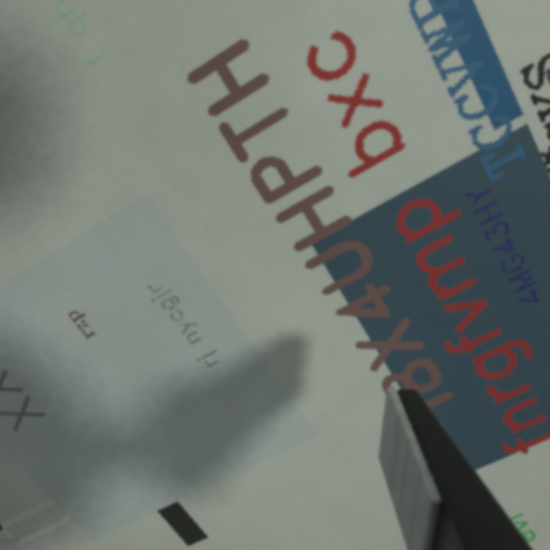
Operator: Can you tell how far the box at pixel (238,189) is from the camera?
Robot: 12.4 centimeters
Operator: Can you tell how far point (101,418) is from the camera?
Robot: 14.7 centimeters
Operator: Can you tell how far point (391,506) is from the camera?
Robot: 16.1 centimeters
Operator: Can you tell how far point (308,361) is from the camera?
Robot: 14.2 centimeters
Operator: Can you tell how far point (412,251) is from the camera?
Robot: 13.1 centimeters
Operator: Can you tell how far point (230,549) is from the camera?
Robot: 16.6 centimeters
